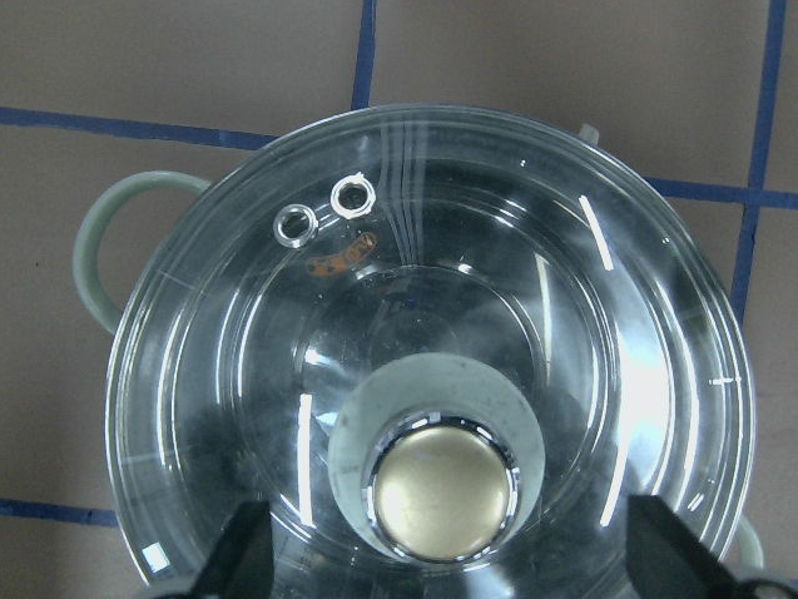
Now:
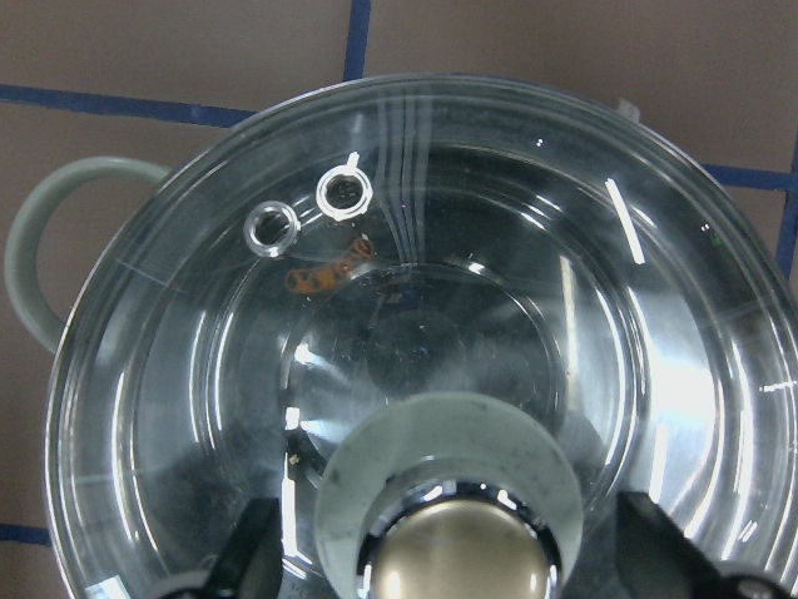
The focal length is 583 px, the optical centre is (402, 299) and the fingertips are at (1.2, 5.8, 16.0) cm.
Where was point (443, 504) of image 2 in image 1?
[429, 430]
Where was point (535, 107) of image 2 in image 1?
[507, 130]
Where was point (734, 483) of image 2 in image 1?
[683, 459]
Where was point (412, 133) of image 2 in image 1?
[410, 152]
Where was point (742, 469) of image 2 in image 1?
[692, 451]
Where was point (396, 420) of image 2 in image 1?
[393, 375]
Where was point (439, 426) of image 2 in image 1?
[427, 378]
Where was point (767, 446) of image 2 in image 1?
[710, 430]
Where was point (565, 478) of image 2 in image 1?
[529, 422]
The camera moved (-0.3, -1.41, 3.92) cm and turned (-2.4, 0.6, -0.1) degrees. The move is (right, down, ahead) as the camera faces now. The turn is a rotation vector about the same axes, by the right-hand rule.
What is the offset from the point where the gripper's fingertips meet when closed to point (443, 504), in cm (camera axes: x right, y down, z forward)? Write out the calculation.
In image 1: (429, 430)
Lens distortion: small
Without the rotation = (429, 430) rotated by (2.4, -0.6, 0.1) degrees = (422, 405)
Parallax in y = 405 - 504 = -99 px
Pixels from centre = 405 - 299 = 106 px
Depth = (focal length * move down - pixels from centre * move ahead) / parallax = (583 * (-1.41) - 106 * 3.92) / (-99) = (-822.03 - 415.52) / (-99) = -1237.55 / (-99) = 12.5 cm
Right of the camera = (x - centre x) * depth / focal length = (443 - 402) * 12.5 / 583 = 0.9 cm
Down from the camera = (y - centre y) * depth / focal length = (504 - 299) * 12.5 / 583 = 4.4 cm
From the fingertips = (right, down, depth) - fingertips = (0.9, 4.4, 12.5) - (1.2, 5.8, 16.0) = (-0.3, -1.4, -3.5) cm
Between the fingers? maybe
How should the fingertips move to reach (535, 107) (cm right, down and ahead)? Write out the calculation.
In image 1: (507, 130)
Lens distortion: small
Without the rotation = (507, 130) rotated by (2.4, -0.6, 0.1) degrees = (502, 104)
Parallax in x = 502 - 535 = -33 px
Pixels from centre = 502 - 402 = 100 px
Depth = (focal length * move right - pixels from centre * move ahead) / parallax = (583 * (-0.3) - 100 * 3.92) / (-33) = (-174.9 - 392) / (-33) = -566.9 / (-33) = 17.2 cm
Right of the camera = (x - centre x) * depth / focal length = (535 - 402) * 17.2 / 583 = 3.9 cm
Down from the camera = (y - centre y) * depth / focal length = (107 - 299) * 17.2 / 583 = -5.7 cm
From the fingertips = (right, down, depth) - fingertips = (3.9, -5.7, 17.2) - (1.2, 5.8, 16.0) = (2.7, -11.5, 1.2) cm
Between the fingers? no
